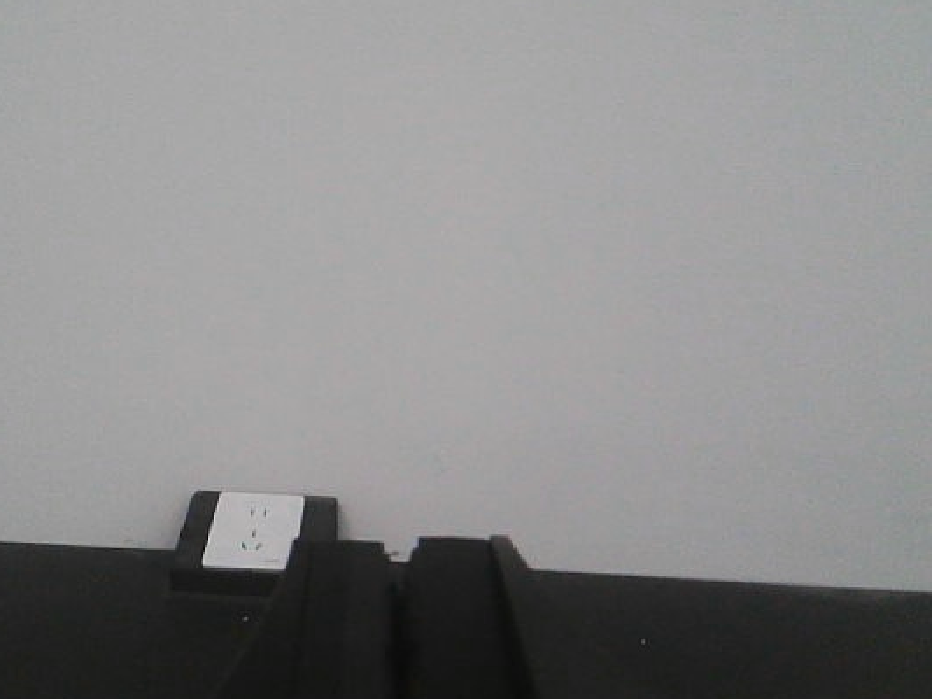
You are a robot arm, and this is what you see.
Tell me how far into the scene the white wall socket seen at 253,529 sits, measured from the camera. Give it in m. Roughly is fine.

The camera is 0.83 m from the white wall socket seen at 253,529.

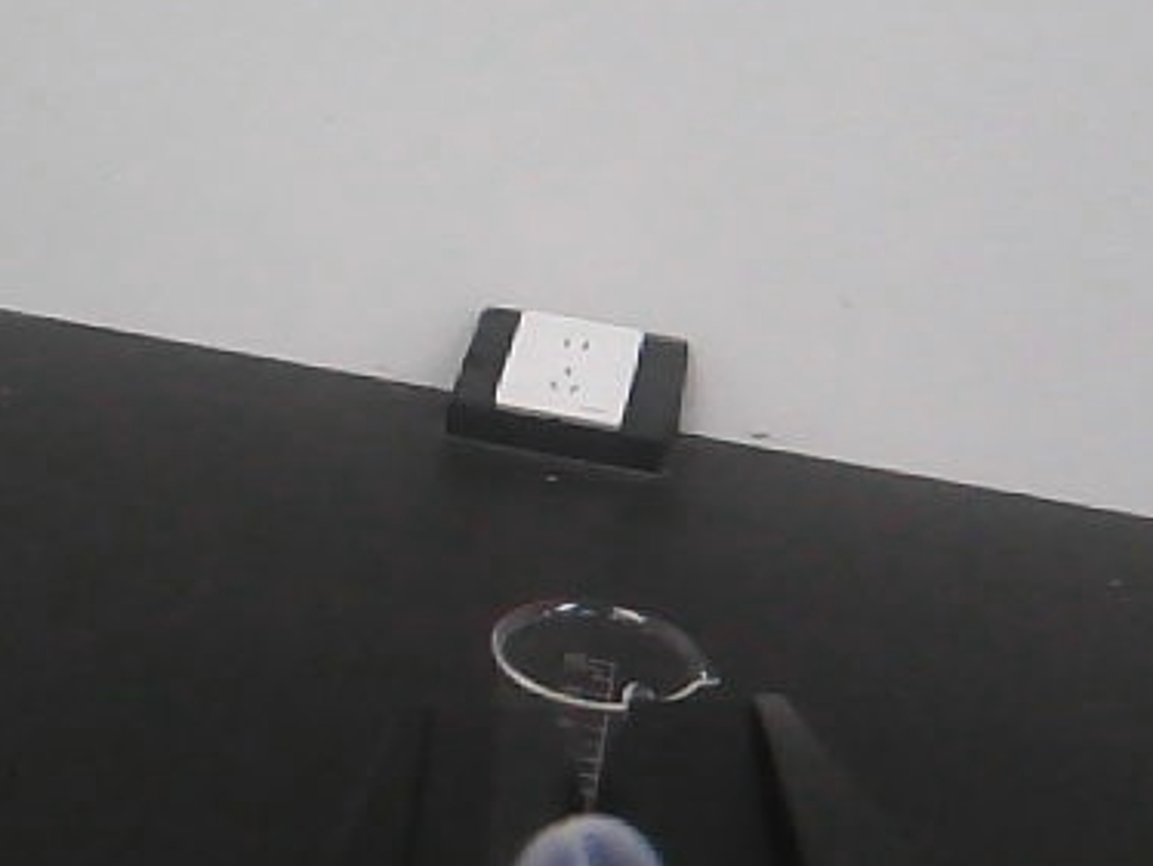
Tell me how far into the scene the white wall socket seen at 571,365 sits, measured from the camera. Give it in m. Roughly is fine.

The camera is 1.00 m from the white wall socket seen at 571,365.

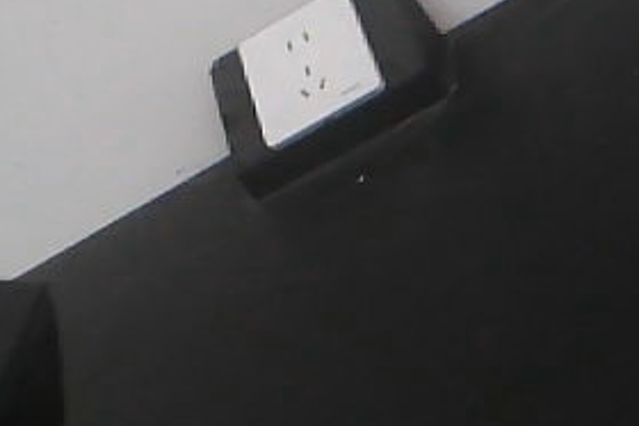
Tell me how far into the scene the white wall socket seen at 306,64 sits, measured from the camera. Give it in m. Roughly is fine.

The camera is 0.70 m from the white wall socket seen at 306,64.

